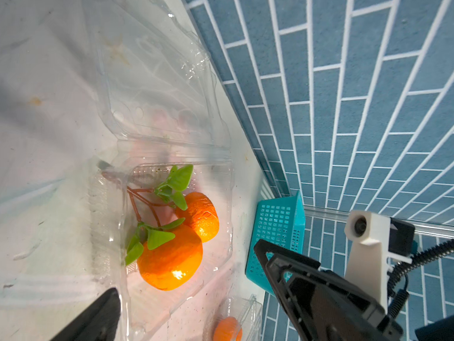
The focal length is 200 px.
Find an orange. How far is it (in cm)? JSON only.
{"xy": [169, 264], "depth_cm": 16.8}
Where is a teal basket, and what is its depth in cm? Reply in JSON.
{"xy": [280, 214], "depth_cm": 50.3}
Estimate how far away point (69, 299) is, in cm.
15.3
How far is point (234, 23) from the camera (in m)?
0.272
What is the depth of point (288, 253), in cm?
19.1
